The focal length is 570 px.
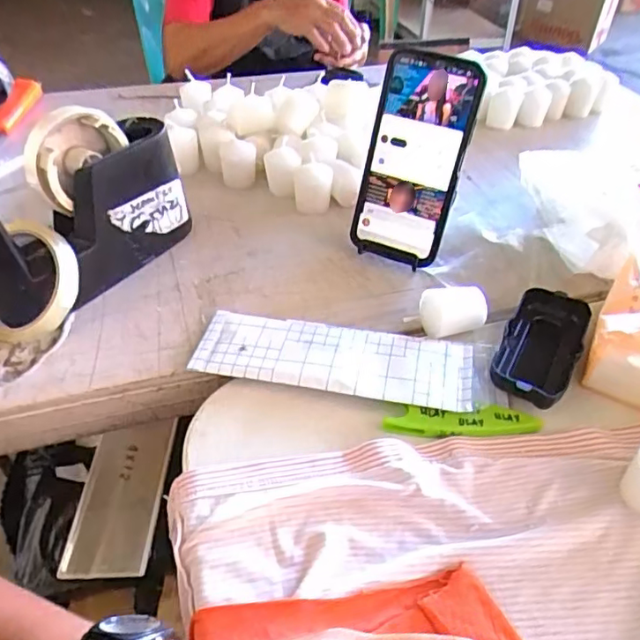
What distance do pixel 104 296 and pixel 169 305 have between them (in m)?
0.059

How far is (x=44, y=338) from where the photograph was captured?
43.8 cm

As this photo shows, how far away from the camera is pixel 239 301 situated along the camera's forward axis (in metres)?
0.474

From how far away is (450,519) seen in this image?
336 millimetres

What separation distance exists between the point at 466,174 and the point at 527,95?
19.8 cm

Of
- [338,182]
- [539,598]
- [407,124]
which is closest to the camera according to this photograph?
[539,598]

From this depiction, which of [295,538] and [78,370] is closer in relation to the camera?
[295,538]

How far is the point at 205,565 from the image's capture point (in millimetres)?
314

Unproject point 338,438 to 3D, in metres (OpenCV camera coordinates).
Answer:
(0.012, 0.078, 0.374)

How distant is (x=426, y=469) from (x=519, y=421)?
77 millimetres

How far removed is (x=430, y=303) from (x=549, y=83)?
51.2cm

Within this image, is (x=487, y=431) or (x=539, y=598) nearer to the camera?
(x=539, y=598)

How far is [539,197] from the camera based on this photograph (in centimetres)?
56.7

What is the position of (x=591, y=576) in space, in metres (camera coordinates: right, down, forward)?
(0.151, 0.143, 0.314)

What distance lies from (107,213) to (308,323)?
18.3 centimetres

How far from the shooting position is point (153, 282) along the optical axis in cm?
48.6

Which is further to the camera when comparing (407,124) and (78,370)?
(407,124)

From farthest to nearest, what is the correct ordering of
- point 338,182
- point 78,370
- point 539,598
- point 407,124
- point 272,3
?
1. point 272,3
2. point 338,182
3. point 407,124
4. point 78,370
5. point 539,598

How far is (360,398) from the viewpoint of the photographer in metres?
0.391

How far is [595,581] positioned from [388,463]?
0.129 metres

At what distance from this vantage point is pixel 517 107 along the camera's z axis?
2.404 feet

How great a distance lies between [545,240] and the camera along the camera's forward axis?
0.535m

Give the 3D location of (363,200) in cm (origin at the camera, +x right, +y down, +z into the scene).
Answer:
(3.8, -10.5, 49.6)
